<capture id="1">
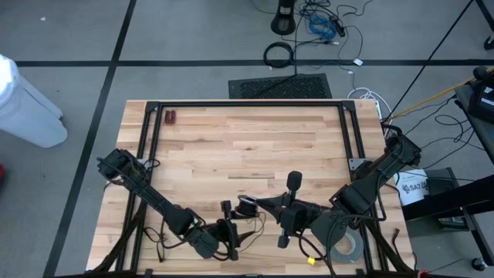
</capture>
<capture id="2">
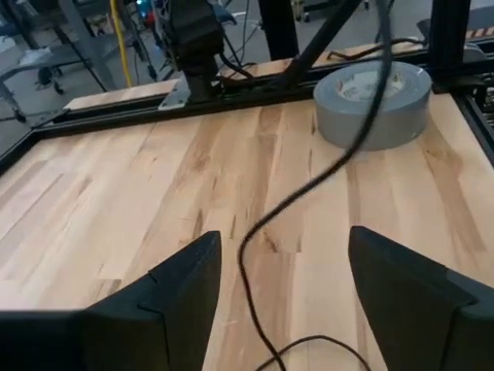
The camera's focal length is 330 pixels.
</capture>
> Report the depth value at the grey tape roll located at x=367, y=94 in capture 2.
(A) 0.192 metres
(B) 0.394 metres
B
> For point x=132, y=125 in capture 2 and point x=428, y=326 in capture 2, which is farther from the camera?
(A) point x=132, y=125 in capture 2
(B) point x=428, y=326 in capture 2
A
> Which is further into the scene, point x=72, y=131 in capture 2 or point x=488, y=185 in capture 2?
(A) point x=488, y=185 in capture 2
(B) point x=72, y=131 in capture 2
B
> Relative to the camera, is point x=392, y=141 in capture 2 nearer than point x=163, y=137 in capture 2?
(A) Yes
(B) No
A
